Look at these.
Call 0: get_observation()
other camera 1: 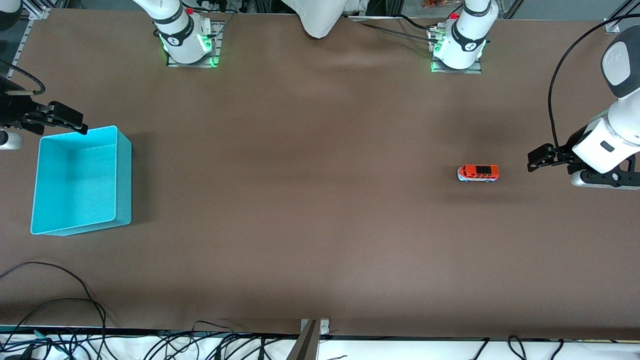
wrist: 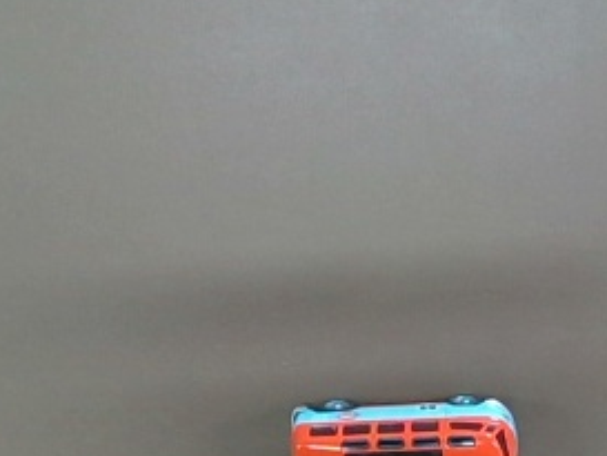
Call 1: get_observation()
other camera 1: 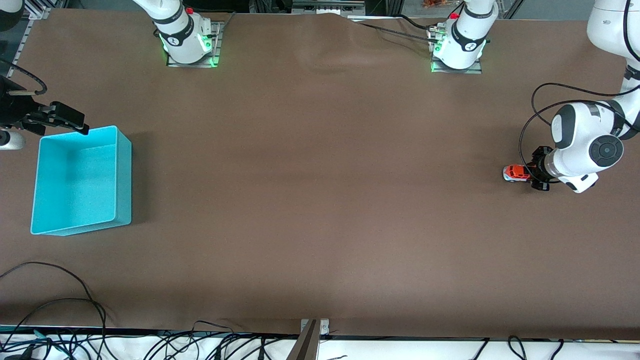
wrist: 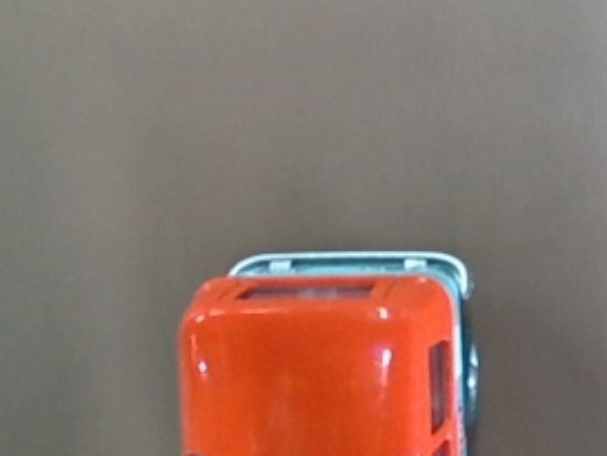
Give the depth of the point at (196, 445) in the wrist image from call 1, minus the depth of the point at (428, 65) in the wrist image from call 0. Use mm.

-330 millimeters

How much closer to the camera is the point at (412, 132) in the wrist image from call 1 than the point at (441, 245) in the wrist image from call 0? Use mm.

295 millimeters

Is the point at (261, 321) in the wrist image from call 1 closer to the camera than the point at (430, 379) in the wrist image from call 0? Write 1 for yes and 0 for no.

1

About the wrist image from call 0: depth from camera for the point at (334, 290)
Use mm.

approximately 487 millimeters

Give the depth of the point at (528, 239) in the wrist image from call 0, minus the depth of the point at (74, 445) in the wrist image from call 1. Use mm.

263 millimeters

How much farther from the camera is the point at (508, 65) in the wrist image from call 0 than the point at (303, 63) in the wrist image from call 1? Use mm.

272 millimeters

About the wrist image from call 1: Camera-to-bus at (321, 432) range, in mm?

approximately 131 millimeters

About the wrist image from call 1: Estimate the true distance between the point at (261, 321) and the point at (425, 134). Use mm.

approximately 68 millimeters

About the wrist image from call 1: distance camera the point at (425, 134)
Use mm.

approximately 183 millimeters

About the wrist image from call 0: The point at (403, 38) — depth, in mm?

approximately 466 millimeters

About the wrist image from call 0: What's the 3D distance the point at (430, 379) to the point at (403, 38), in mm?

approximately 191 millimeters

